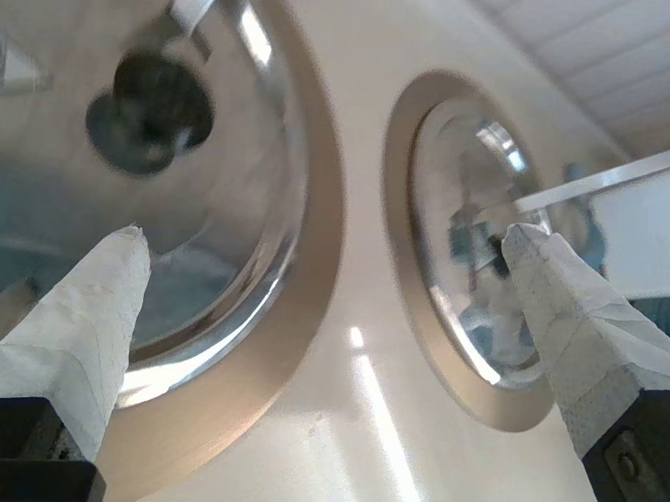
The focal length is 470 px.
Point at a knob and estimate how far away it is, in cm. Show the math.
Pixel: (149, 116)
Edge pixels: (110, 88), (195, 148)
Span in the image = √((195 - 110)² + (148 - 88)²) = 104 px
True span ≈ 4.5 cm
Depth = focal length × true span / span in the image = 470 × 4.5 / 104 = 20.3 cm
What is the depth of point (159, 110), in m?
0.218
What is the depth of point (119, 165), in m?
0.204
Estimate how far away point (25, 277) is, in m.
0.169
